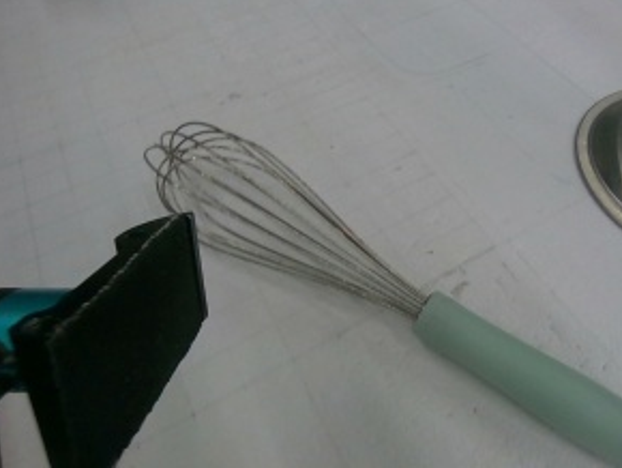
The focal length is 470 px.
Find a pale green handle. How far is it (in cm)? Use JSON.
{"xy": [560, 398], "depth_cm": 18.8}
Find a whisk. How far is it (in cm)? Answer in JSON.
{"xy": [267, 222], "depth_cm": 25.9}
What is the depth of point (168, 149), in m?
0.291
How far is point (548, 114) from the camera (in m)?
0.309
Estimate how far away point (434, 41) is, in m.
0.355
